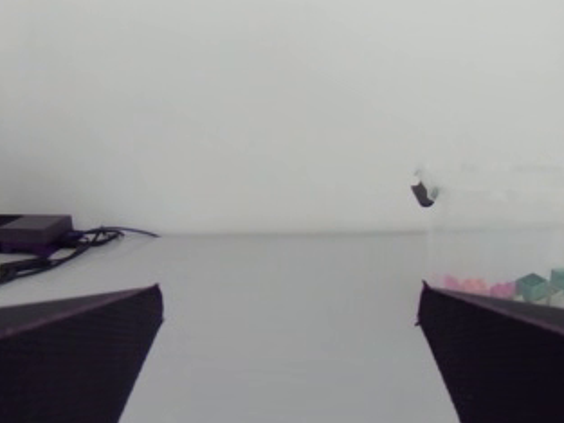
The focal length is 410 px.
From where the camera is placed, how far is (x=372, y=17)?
0.697m

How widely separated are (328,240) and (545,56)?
603 mm

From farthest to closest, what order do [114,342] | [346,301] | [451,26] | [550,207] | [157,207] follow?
[157,207]
[451,26]
[346,301]
[550,207]
[114,342]

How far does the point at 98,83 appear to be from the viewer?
761 mm

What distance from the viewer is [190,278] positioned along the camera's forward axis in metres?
0.621

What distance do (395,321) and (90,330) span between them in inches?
17.50

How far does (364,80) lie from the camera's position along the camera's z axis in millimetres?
730

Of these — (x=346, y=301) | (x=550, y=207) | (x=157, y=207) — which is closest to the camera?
(x=550, y=207)

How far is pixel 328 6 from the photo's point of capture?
27.45 inches

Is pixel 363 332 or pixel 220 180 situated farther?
pixel 220 180

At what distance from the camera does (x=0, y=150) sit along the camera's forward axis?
812mm

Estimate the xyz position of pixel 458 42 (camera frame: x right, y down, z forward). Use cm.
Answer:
(34.5, -32.8, 69.6)

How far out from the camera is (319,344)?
428 millimetres

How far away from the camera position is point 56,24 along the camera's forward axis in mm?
731

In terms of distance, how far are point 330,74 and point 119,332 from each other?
0.719 meters

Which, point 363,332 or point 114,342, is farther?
point 363,332

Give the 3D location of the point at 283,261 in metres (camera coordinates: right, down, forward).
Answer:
(0.003, 0.084, 0.673)

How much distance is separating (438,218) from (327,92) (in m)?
0.454

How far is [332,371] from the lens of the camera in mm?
379

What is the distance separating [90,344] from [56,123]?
878 millimetres

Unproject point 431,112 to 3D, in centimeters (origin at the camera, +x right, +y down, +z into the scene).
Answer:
(28.9, -19.0, 73.6)

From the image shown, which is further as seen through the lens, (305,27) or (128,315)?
(305,27)

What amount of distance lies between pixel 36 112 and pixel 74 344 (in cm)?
91.6
